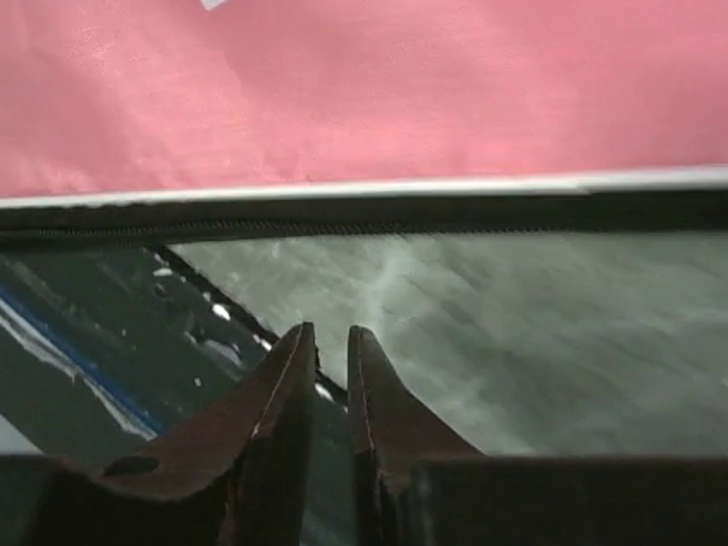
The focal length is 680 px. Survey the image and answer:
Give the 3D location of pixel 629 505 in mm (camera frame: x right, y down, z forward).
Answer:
(13, 11, 32)

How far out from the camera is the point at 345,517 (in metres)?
0.209

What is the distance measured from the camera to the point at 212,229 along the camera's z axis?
6.47 inches

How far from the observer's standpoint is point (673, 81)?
10.7cm

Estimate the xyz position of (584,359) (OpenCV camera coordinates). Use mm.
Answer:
(52, 20, 159)

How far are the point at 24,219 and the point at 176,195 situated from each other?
5.1 cm

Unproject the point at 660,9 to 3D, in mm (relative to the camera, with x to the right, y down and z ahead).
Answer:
(46, -41, 104)

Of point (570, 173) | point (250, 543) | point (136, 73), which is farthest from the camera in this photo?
point (136, 73)

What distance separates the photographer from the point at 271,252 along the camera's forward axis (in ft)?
0.617

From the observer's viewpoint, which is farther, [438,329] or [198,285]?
[198,285]

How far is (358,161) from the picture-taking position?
0.137 meters

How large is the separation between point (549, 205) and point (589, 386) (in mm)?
56

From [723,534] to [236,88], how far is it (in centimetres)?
12.6

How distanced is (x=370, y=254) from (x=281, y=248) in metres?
0.027

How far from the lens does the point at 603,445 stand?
0.165m

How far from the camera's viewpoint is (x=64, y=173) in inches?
6.52

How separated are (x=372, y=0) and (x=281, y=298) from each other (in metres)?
0.095

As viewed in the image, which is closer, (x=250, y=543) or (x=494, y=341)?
(x=250, y=543)

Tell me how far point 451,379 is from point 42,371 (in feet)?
0.521

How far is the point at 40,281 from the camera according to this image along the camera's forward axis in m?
0.234

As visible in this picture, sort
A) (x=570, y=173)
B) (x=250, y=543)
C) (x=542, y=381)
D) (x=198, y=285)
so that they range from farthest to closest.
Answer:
(x=198, y=285) > (x=542, y=381) > (x=570, y=173) > (x=250, y=543)

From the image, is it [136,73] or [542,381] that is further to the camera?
[542,381]

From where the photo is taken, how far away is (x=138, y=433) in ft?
0.772
